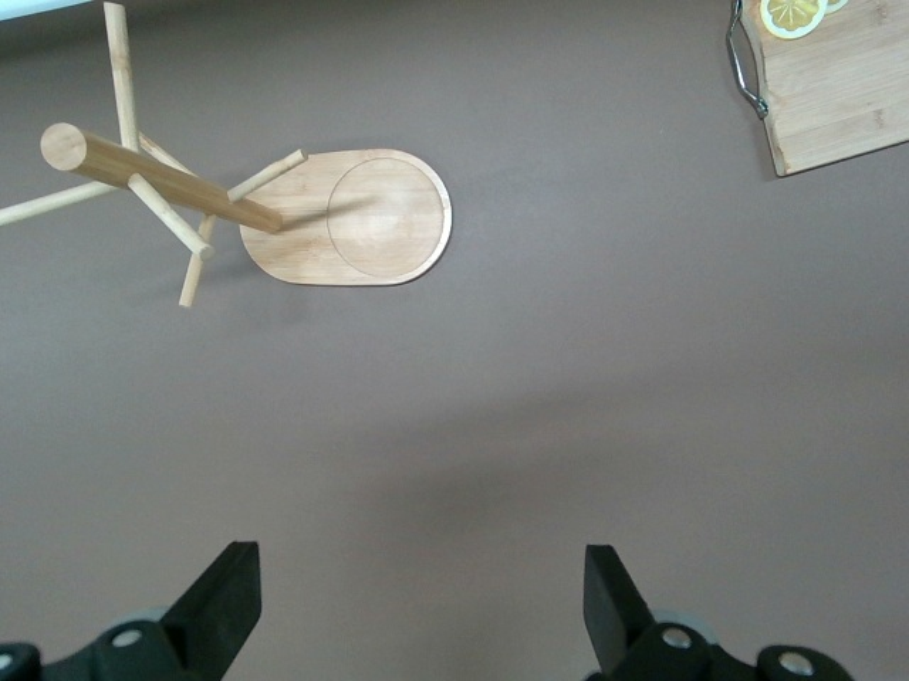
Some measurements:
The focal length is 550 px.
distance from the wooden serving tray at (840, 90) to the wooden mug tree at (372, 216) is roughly 0.46 m
